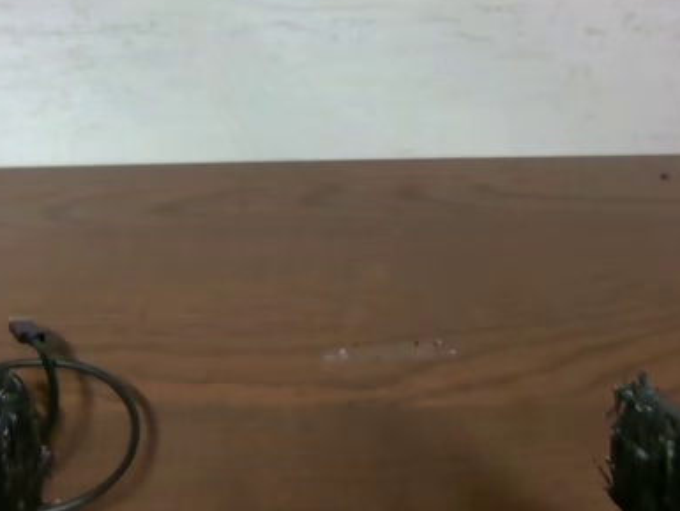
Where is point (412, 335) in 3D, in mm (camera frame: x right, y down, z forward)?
(46, 51, 374)

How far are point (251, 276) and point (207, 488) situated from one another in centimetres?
18.2

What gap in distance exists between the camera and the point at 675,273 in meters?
0.428

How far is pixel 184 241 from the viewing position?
47.8cm

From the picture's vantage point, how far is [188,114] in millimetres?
580

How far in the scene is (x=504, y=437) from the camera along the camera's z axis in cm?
30.3

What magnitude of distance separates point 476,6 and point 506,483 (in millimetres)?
438

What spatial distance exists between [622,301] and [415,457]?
0.201m

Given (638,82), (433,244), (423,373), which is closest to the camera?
(423,373)

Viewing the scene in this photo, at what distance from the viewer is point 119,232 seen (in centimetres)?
49.5

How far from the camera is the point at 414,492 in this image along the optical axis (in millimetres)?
276

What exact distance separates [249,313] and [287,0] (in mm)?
310

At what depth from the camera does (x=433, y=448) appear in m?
0.298

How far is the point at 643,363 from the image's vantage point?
1.140 feet

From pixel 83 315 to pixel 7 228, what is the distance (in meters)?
0.173

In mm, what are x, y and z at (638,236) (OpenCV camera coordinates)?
(242, -16, 474)

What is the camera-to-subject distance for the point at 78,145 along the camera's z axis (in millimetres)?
591

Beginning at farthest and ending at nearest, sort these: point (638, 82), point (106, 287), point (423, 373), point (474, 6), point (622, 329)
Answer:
point (638, 82), point (474, 6), point (106, 287), point (622, 329), point (423, 373)

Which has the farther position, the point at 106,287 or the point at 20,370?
the point at 106,287

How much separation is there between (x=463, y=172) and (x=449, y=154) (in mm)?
41

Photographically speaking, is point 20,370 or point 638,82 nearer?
point 20,370

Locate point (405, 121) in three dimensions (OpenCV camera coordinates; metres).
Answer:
(0.067, -0.139, 0.596)
